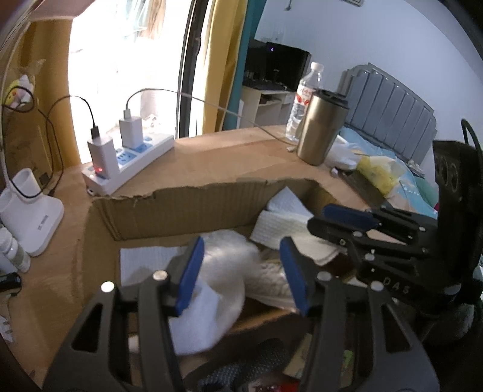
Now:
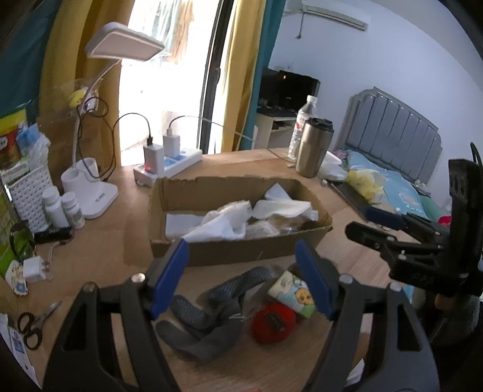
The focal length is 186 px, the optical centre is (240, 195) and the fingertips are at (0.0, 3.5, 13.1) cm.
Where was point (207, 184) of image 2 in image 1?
[175, 198]
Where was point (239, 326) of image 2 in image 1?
out of view
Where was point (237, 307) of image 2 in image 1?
out of view
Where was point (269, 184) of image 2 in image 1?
[274, 188]
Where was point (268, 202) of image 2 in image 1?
[275, 216]
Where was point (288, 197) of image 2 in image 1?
[303, 208]
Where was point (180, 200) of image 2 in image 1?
[136, 225]
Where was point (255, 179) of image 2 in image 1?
[254, 184]
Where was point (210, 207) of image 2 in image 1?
[187, 230]
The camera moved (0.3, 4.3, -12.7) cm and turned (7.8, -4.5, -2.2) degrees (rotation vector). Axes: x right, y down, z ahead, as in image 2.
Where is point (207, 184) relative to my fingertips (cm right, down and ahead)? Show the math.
Match in image 1: (175, 198)
Lens distortion: small
Without the rotation = (175, 198) rotated by (-7.8, 4.5, 2.2) degrees = (190, 221)
Parallax in y = 221 - 184 = 37 px
Pixels from centre = 221 - 195 = 26 px
Depth = (focal length * move down - pixels from centre * move ahead) / parallax = (186 * 4.3 - 26 * (-12.7)) / 37 = (799.8 - (-330.2)) / 37 = 1130 / 37 = 30.5 cm
Right of the camera = (x - centre x) * depth / focal length = (207 - 240) * 30.5 / 186 = -5.4 cm
Down from the camera = (y - centre y) * depth / focal length = (184 - 195) * 30.5 / 186 = -1.8 cm
From the fingertips = (right, down, depth) - fingertips = (-5.4, -1.8, 30.5) - (0.0, 3.5, 13.1) = (-5.4, -5.3, 17.4) cm
Between the fingers? no
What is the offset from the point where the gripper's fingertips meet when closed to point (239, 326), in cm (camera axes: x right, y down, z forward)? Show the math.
Match in image 1: out of view, so can't triangulate
Depth by eye: about 15.8 cm
Right of the camera: about 0.0 cm
Down from the camera: about 13.8 cm
From the fingertips = (right, down, depth) - fingertips = (0.0, 13.8, 15.8) - (0.0, 3.5, 13.1) = (0.0, 10.3, 2.7) cm
Between the fingers? no
